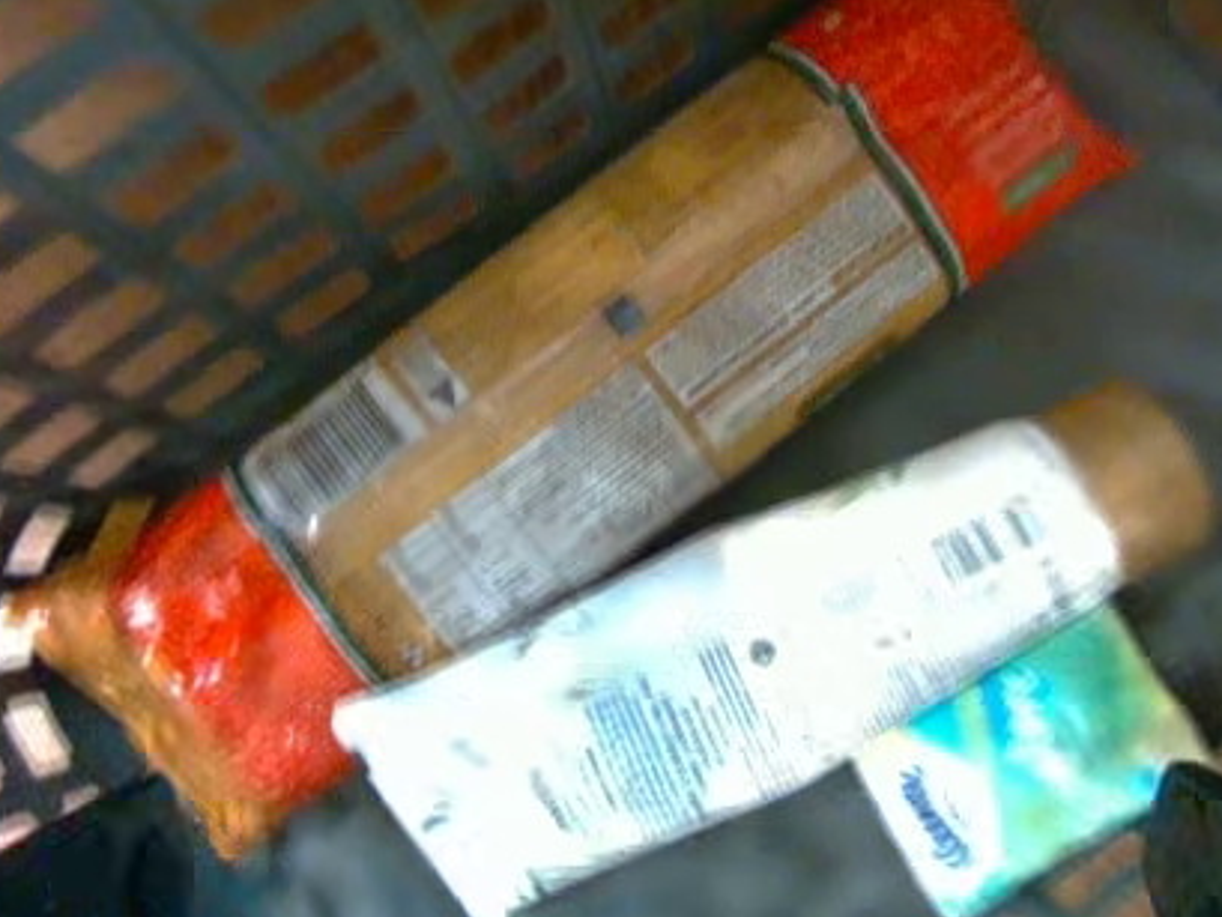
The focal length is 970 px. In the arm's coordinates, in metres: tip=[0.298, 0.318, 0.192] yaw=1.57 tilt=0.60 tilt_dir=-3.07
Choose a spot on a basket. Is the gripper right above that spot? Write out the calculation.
Basket: pixel (118, 165)
Where the gripper would land: (697, 703)
Gap right in the image ~ -0.107 m
Gap up in the image ~ 0.101 m
Image right, in the arm's axes = (cos(yaw), sin(yaw)) = (cos(1.57), sin(1.57)) = (0.001, 1.000)
Image up, in the arm's axes = (-sin(yaw), cos(yaw)) = (-1.000, 0.001)
Move = gap right * image right + gap up * image up = -0.107 * (0.001, 1.000) + 0.101 * (-1.000, 0.001) = (-0.101, -0.107) m
Goal = tip + move = (0.298, 0.318) + (-0.101, -0.107) = (0.197, 0.211) m
Distance to move = sqrt((-0.101)**2 + (-0.107)**2) = 0.147 m
Lined up (within 0.02 m)? 0.147 >= 0.02, so no
